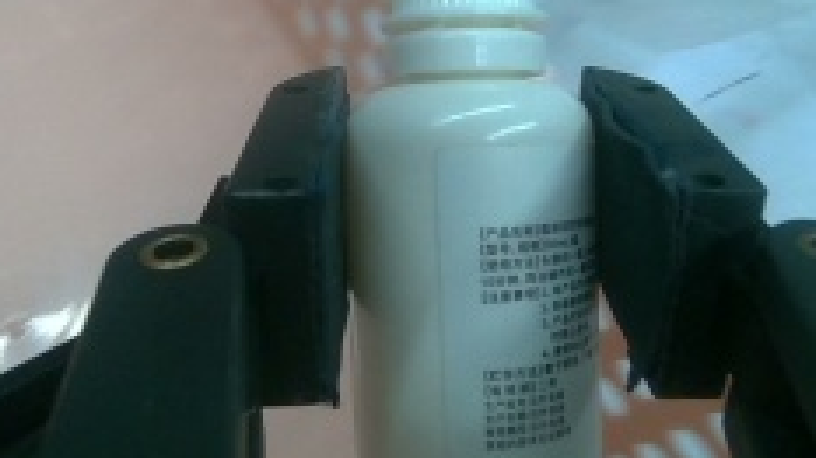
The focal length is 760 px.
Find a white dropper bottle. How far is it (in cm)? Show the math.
Position in the image: (478, 235)
Opposite edges: (353, 193), (594, 187)
Span in the image = sqrt((594 - 353)^2 + (193 - 187)^2) = 241 px
Real span ≈ 2.6 cm
Distance = focal length * real span / span in the image = 760 * 2.6 / 241 = 8.2 cm
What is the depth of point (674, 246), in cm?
6.9
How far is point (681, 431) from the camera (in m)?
0.134
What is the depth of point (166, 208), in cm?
19.8
